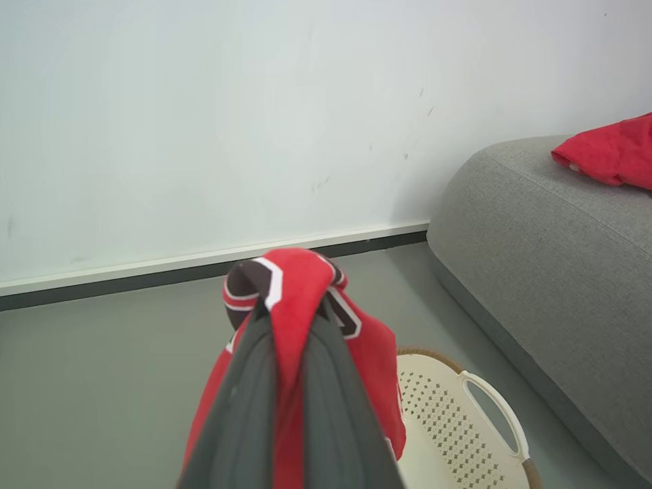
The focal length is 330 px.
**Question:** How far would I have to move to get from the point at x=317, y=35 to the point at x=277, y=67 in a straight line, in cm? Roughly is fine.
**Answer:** 8 cm

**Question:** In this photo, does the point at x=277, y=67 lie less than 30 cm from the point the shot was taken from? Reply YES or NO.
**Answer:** NO

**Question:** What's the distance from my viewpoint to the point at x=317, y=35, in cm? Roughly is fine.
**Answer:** 52 cm

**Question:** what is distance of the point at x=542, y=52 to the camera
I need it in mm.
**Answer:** 700 mm

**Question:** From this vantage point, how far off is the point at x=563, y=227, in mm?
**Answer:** 485 mm

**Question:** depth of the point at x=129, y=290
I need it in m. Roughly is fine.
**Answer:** 0.63 m

